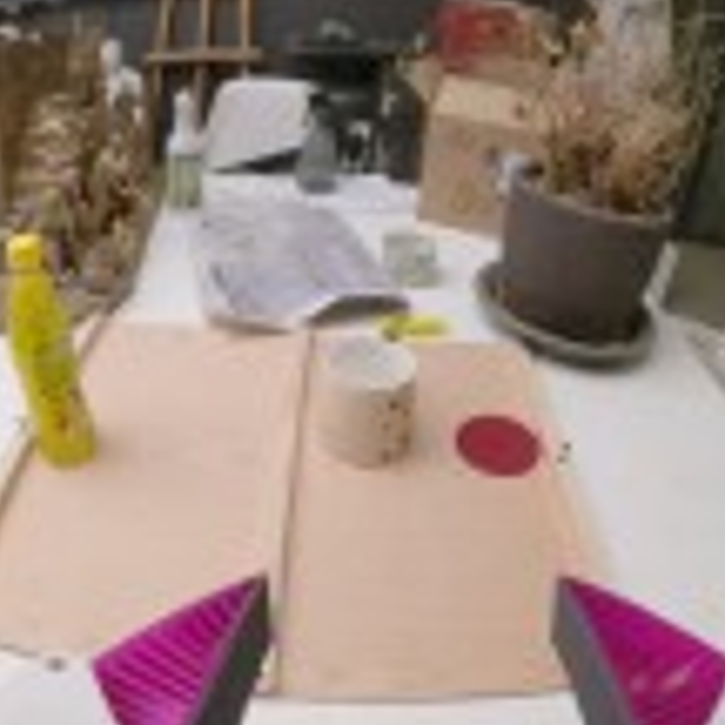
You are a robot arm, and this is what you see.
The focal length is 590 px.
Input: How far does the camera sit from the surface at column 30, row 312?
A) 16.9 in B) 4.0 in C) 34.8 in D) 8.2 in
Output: A
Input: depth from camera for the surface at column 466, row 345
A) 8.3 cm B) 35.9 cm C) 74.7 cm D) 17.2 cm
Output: C
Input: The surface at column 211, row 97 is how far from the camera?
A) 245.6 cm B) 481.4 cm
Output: A
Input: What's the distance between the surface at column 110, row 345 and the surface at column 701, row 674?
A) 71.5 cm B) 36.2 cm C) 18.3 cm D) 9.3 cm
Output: A
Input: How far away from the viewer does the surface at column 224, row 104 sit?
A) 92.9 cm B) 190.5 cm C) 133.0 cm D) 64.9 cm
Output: B
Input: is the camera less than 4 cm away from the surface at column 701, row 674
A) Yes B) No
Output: B
